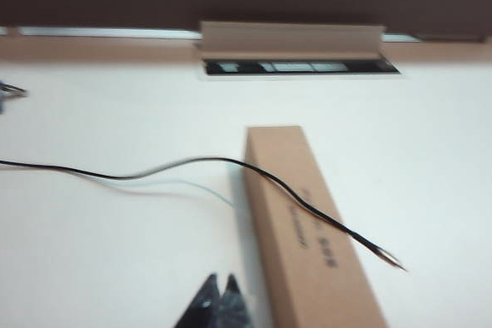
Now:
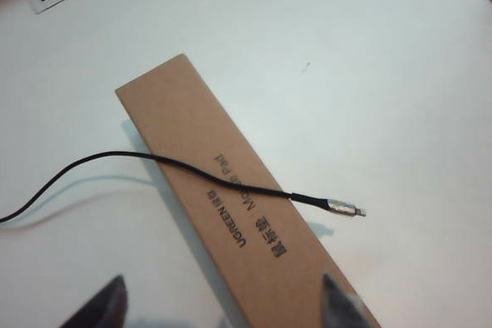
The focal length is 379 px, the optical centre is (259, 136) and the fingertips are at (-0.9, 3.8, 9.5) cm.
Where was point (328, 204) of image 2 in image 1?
[380, 249]
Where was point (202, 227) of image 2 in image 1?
[278, 225]
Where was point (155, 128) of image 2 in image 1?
[266, 156]
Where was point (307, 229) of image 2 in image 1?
[358, 260]
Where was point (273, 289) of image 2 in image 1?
[318, 285]
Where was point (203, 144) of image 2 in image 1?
[296, 178]
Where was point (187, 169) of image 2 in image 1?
[281, 185]
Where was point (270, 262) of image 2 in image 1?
[322, 268]
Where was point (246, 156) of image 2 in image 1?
[325, 197]
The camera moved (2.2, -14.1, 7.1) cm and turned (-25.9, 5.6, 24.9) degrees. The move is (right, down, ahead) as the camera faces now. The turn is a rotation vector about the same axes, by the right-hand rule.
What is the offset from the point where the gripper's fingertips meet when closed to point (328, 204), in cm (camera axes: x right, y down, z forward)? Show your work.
Same point in image 1: (380, 249)
Lens distortion: small
Corrected for the turn = (380, 249) rotated by (25.9, -5.6, -24.9) degrees = (339, 27)
Disparity in y = 27 - 204 = -177 px
Pixels from centre = 27 - 136 = -109 px
Depth = (focal length * move down - pixels from centre * move ahead) / disparity = (379 * (-14.1) - (-109) * 7.1) / (-177) = (-5343.9 - (-773.9)) / (-177) = -4570 / (-177) = 25.8 cm
Right of the camera = (x - centre x) * depth / focal length = (328 - 259) * 25.8 / 379 = 4.7 cm
Down from the camera = (y - centre y) * depth / focal length = (204 - 136) * 25.8 / 379 = 4.6 cm
Offset = (right, down, depth) - fingertips = (4.7, 4.6, 25.8) - (-0.9, 3.8, 9.5) = (5.6, 0.8, 16.3) cm
Between the fingers? no
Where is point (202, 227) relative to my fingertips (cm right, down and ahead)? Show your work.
Same point in image 1: (278, 225)
Lens distortion: small
Corrected for the turn = (278, 225) rotated by (25.9, -5.6, -24.9) degrees = (240, 48)
Disparity in y = 48 - 227 = -179 px
Pixels from centre = 48 - 136 = -88 px
Depth = (focal length * move down - pixels from centre * move ahead) / disparity = (379 * (-14.1) - (-88) * 7.1) / (-179) = (-5343.9 - (-624.8)) / (-179) = -4719.1 / (-179) = 26.4 cm
Right of the camera = (x - centre x) * depth / focal length = (202 - 259) * 26.4 / 379 = -4.0 cm
Down from the camera = (y - centre y) * depth / focal length = (227 - 136) * 26.4 / 379 = 6.3 cm
Offset = (right, down, depth) - fingertips = (-4.0, 6.3, 26.4) - (-0.9, 3.8, 9.5) = (-3.1, 2.5, 16.9) cm
Between the fingers? no
